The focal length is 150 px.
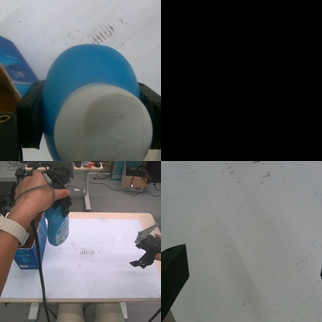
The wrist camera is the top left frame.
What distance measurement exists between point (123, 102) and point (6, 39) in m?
0.413

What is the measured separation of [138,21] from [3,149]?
0.452m

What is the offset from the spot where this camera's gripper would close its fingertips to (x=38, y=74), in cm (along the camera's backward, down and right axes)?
(-31.2, -2.4, -12.8)

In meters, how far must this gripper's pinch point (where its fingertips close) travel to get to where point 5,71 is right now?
0.212

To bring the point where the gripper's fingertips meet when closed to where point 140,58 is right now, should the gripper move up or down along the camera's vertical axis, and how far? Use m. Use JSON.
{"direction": "up", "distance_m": 0.069}

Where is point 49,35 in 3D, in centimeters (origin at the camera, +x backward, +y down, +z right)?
(-42.1, -13.2, -9.1)

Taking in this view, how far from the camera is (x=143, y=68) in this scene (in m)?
0.420

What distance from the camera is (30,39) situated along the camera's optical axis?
0.422m

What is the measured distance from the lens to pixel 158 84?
0.421 metres

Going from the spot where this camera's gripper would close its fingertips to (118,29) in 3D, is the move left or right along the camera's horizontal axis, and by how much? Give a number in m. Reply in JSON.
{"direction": "right", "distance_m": 0.103}

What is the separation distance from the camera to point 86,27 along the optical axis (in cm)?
41.8

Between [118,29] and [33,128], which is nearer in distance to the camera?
[33,128]

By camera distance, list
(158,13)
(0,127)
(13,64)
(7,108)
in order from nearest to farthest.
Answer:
1. (0,127)
2. (13,64)
3. (7,108)
4. (158,13)

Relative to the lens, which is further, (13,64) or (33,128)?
(13,64)

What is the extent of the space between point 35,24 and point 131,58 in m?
0.294

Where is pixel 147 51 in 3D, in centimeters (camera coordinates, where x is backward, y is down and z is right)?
(-41.8, -8.2, 18.9)

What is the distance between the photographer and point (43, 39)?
1.383ft

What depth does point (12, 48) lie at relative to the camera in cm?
38.0

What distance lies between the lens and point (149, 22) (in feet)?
1.358

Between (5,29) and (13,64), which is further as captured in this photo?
(5,29)

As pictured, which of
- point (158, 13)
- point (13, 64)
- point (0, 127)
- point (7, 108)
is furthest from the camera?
point (158, 13)

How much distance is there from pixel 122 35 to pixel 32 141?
40.5cm

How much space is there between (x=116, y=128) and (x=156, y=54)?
42.4 cm

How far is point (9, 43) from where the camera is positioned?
0.391m

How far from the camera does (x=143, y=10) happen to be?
16.24 inches

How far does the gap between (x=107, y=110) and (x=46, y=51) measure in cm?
39.7

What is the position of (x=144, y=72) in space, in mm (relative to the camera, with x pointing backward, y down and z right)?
(-420, -22, 180)
